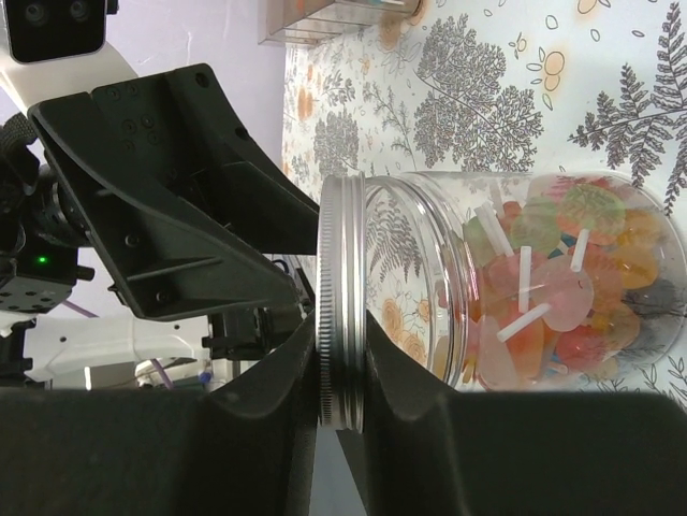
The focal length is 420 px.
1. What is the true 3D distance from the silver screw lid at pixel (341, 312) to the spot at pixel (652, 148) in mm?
129
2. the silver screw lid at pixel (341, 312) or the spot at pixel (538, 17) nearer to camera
silver screw lid at pixel (341, 312)
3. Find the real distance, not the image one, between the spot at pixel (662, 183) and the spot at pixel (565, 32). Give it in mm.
79
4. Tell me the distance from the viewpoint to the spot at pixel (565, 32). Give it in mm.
177
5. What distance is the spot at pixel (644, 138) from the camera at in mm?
149
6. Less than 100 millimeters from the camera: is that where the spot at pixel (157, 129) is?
no
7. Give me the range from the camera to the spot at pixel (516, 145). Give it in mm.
208
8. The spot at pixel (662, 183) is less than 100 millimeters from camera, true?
no
